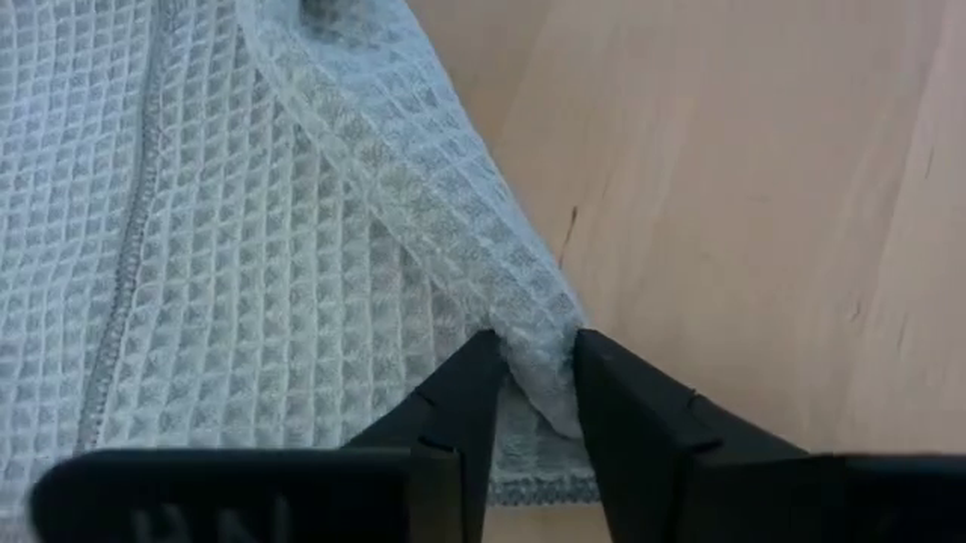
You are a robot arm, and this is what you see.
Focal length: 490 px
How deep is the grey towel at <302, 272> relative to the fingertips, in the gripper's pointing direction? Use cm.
2.2 cm

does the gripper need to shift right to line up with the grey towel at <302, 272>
nope

